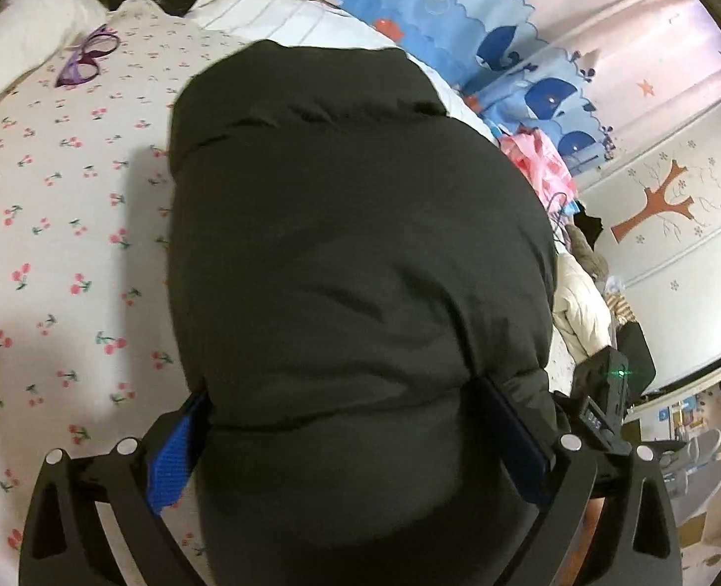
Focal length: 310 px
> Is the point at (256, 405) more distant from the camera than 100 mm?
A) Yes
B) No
B) No
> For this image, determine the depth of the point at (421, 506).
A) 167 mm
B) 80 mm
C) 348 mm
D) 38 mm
B) 80 mm
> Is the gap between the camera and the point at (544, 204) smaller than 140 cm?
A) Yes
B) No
A) Yes
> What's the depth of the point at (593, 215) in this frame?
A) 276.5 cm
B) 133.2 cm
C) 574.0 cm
B) 133.2 cm
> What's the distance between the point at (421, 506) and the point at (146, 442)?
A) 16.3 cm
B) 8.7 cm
B) 8.7 cm
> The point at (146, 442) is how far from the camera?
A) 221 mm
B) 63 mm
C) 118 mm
B) 63 mm
